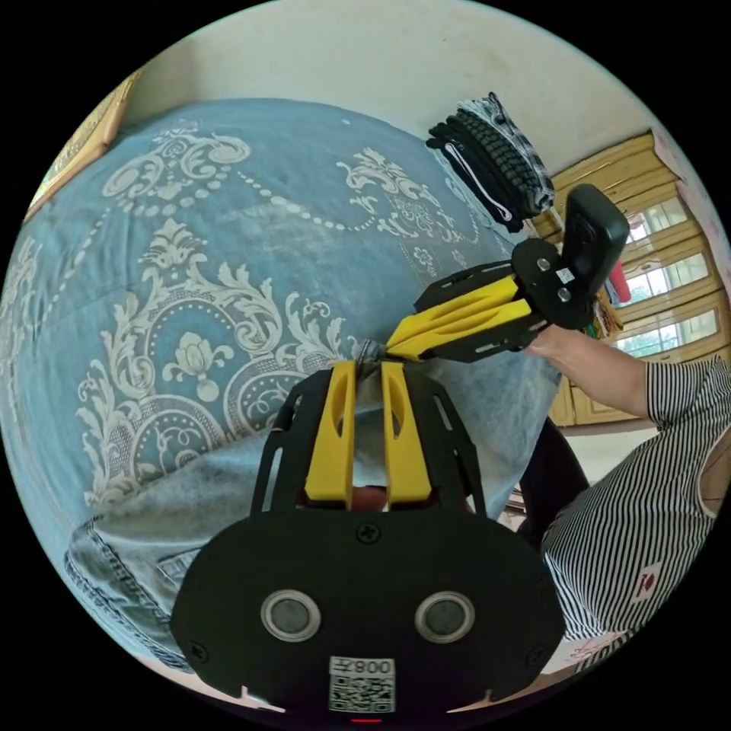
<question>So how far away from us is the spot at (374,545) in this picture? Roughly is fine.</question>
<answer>0.04 m.</answer>
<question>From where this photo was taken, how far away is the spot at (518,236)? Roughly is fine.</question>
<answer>0.71 m.</answer>
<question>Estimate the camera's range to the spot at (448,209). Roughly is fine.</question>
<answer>0.47 m.</answer>
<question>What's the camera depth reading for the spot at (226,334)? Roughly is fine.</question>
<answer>0.19 m.</answer>
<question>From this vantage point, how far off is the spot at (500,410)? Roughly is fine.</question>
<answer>0.36 m.</answer>
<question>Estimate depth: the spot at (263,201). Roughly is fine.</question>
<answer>0.23 m.</answer>
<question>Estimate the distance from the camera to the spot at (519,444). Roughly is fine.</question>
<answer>0.39 m.</answer>
